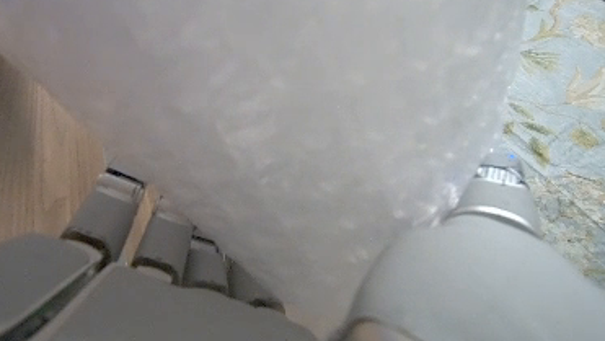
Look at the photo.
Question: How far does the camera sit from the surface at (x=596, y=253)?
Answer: 48.6 cm

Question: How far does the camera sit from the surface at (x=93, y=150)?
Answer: 39.4 cm

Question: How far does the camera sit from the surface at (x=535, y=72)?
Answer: 65.4 cm

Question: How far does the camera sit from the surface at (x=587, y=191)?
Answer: 52.9 cm

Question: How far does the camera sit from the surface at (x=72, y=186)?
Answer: 30.1 cm

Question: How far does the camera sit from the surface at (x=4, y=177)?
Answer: 21.7 cm

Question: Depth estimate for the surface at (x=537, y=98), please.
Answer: 62.1 cm

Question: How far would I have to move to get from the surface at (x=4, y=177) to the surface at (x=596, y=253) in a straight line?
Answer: 61.0 cm

